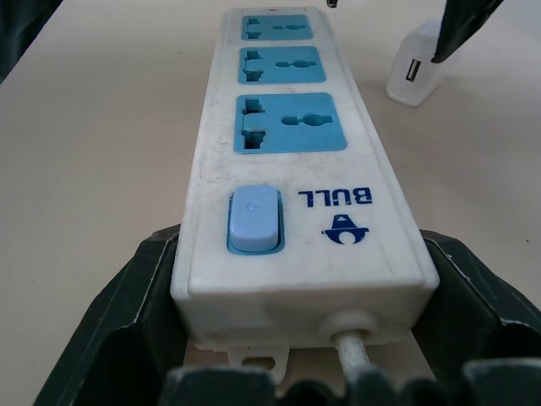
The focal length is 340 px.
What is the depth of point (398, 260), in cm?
6.7
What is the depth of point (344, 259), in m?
0.07
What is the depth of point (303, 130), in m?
0.10
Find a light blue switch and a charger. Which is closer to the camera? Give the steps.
Light blue switch: at (254, 219), depth ≈ 7.0 cm
Charger: at (417, 76), depth ≈ 17.4 cm
Depths: 7.0 < 17.4
Closer to the camera: light blue switch
